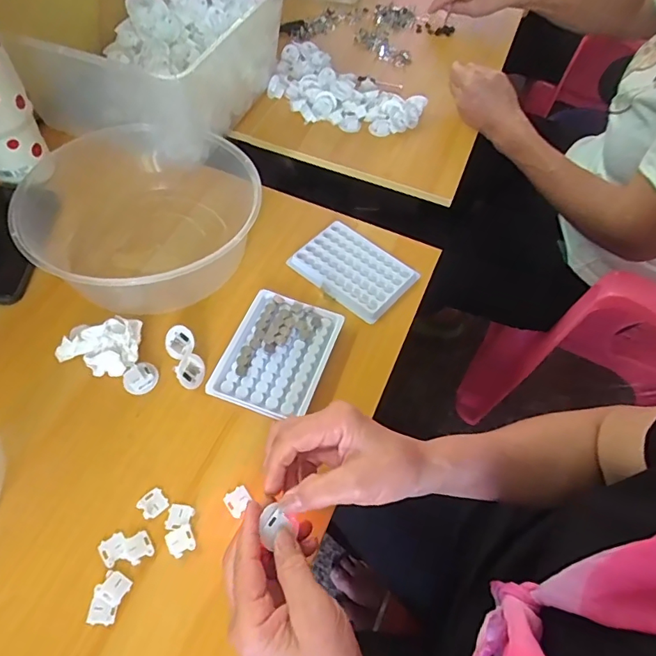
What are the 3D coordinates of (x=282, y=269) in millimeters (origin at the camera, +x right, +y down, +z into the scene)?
(-54, -69, 557)

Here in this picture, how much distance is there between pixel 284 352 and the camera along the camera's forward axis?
1.566 ft

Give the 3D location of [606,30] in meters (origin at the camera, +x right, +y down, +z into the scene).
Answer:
(0.513, -0.549, 0.875)

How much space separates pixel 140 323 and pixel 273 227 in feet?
0.640

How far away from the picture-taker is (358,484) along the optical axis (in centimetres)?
32.5

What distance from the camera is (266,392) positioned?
454 mm

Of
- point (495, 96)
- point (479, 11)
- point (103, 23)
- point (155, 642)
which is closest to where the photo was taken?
point (155, 642)

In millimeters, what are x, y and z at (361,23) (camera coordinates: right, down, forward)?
(63, -570, 891)

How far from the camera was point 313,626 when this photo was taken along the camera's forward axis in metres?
0.284

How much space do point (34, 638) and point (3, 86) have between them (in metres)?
0.524

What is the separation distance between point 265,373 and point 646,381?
690 millimetres

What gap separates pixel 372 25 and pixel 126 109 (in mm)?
527

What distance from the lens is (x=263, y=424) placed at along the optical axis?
0.436 m

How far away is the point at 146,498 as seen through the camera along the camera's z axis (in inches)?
15.83

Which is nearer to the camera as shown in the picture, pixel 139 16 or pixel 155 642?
pixel 155 642

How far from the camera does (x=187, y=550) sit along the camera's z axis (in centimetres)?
38.1

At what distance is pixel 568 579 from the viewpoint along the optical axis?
0.277 metres

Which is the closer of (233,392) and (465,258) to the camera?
(233,392)

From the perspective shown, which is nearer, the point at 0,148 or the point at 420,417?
the point at 0,148

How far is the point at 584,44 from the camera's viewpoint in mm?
1052

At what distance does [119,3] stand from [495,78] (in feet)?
1.915

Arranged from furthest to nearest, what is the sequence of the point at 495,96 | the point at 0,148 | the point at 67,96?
1. the point at 495,96
2. the point at 67,96
3. the point at 0,148

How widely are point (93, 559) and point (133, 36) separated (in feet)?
2.352
